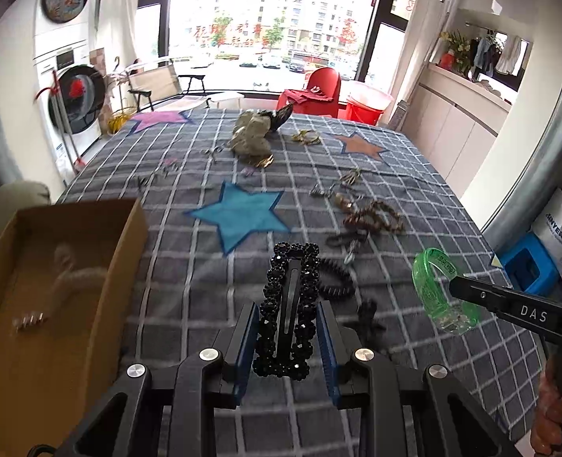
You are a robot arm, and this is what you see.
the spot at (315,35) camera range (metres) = 1.604
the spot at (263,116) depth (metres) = 0.440
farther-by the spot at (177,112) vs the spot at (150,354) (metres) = 0.375
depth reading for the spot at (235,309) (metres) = 0.213
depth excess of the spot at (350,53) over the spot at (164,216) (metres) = 1.433
